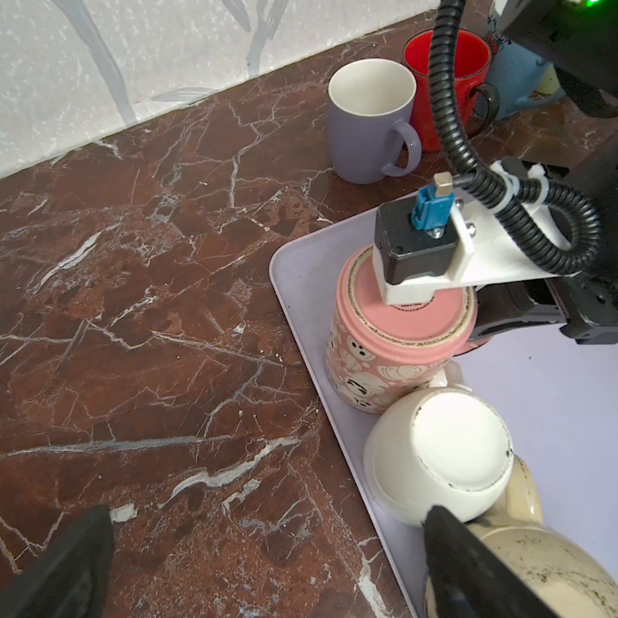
Query: Which direction, left or right, do you sweep the beige round mug at pixel (x=541, y=572) to get it closer to the gripper, as the camera sees it?
Result: left
Query: Between the beige round mug at pixel (x=541, y=572) and the white mug at pixel (x=440, y=453), which has the smaller pixel column number, counting from the image's left edge: the beige round mug at pixel (x=541, y=572) or the white mug at pixel (x=440, y=453)?
Result: the white mug
Query: Picture a shutter sliding down over the image from the top. Which gets covered first: the pink patterned mug at pixel (x=389, y=347) or the white mug at pixel (x=440, y=453)?
Result: the pink patterned mug
